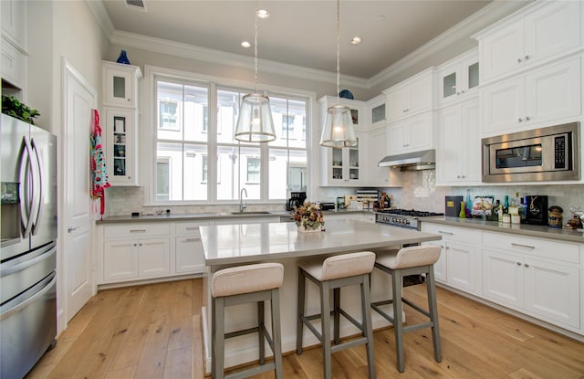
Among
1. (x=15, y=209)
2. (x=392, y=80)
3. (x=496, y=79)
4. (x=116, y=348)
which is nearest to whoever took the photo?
(x=15, y=209)

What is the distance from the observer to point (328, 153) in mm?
4602

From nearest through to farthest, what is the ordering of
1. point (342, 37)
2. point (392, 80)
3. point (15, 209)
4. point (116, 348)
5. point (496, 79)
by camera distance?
point (15, 209) < point (116, 348) < point (496, 79) < point (342, 37) < point (392, 80)

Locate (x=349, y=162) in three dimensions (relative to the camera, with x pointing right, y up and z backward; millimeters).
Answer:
(1045, 494, -4809)

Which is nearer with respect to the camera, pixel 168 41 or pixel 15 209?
pixel 15 209

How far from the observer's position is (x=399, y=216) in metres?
3.70

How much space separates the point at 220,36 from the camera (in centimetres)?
372

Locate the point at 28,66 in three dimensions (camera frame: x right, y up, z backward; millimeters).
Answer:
(-2169, 1015, -2197)

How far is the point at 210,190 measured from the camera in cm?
421

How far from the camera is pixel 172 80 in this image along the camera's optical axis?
4.04m

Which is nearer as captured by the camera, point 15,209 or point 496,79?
point 15,209

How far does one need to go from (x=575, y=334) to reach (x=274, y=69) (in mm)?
4753

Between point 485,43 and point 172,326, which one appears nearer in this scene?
point 172,326

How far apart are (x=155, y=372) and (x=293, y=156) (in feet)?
11.8

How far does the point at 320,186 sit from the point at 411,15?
2.74 meters

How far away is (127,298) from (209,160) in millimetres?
2157

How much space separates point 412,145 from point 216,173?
119 inches

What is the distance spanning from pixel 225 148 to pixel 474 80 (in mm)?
3515

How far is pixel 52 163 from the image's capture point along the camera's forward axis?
208 centimetres

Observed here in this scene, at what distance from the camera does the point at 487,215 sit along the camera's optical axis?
10.5ft

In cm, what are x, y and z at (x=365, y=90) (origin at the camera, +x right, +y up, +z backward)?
(146, 196, -530)

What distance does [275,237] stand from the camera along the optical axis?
205 centimetres

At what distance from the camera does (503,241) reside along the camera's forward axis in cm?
261
